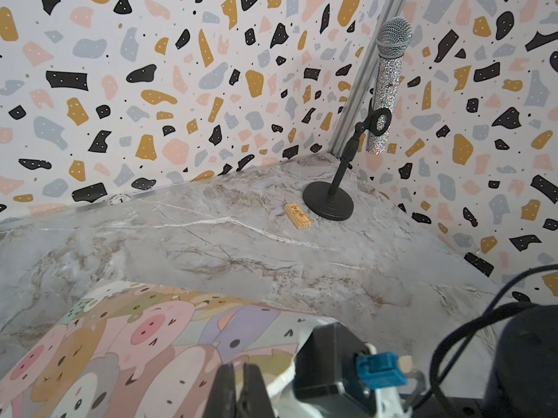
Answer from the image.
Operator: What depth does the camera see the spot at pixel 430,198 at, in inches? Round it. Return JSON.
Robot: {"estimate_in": 31}
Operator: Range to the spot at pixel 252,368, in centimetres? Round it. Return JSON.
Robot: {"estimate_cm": 9}
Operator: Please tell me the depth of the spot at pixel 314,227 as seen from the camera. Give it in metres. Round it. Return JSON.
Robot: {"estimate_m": 0.64}
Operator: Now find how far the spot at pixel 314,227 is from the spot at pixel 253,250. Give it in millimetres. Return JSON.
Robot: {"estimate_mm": 152}
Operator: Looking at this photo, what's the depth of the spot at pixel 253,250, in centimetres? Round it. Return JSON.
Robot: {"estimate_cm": 54}
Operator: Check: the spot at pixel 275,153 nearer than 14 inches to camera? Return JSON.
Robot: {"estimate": false}
